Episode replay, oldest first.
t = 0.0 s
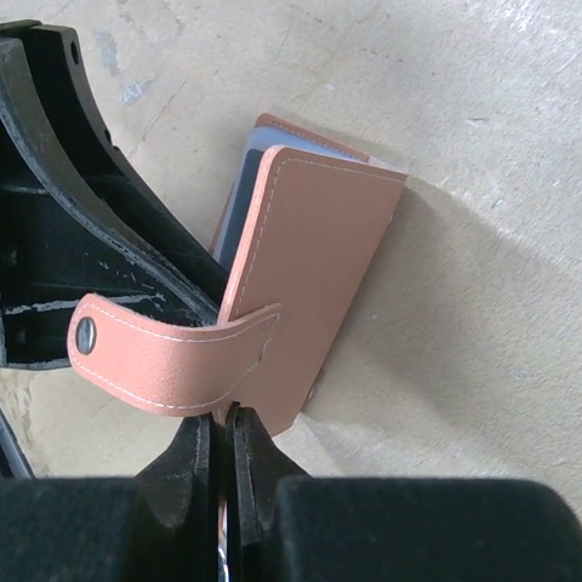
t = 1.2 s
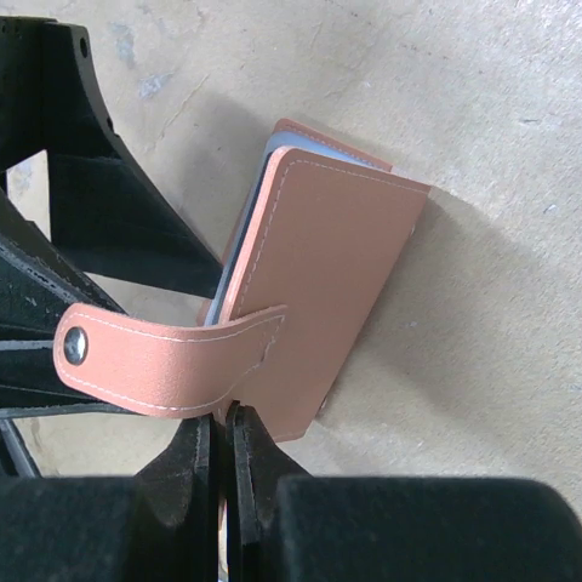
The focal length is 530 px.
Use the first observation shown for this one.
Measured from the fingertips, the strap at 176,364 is 3.9 cm away.
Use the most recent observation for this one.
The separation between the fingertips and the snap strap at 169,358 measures 3.9 cm.
